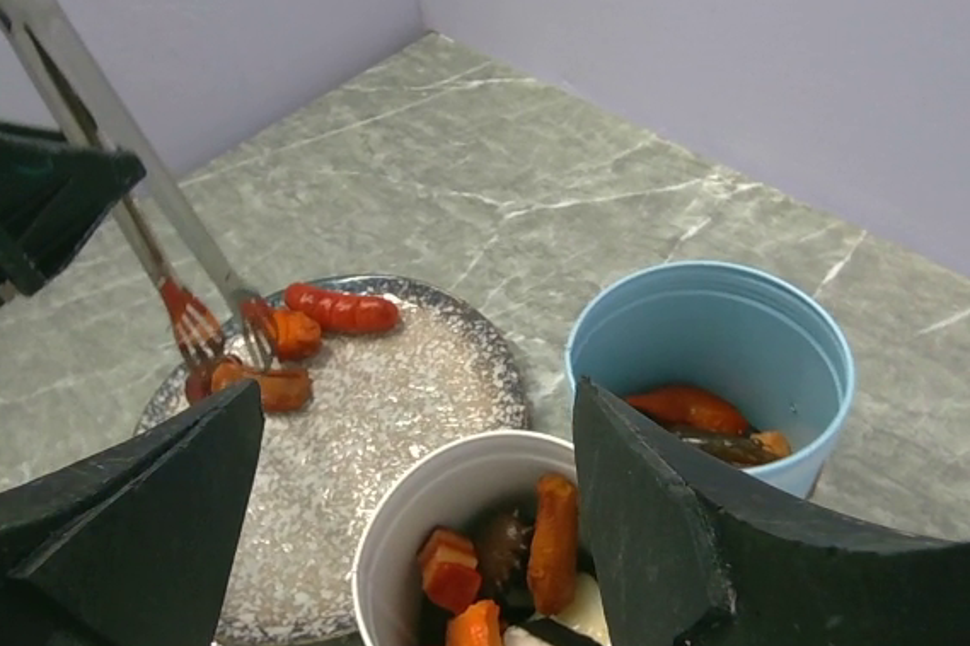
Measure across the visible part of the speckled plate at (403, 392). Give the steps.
Physical span ~ 24.6 cm
Edge pixels: (320, 640), (442, 292)
Apparent span = sqrt((442 - 320)**2 + (640 - 292)**2) = 369 px
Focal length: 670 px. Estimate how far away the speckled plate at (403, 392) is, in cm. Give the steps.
Distance = focal length * physical span / apparent span = 670 * 24.6 / 369 = 44.7 cm
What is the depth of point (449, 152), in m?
0.64
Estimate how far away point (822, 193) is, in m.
0.49
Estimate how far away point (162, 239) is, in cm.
65.1
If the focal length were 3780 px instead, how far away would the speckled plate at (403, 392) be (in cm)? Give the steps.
Distance = focal length * physical span / apparent span = 3780 * 24.6 / 369 = 252.0 cm
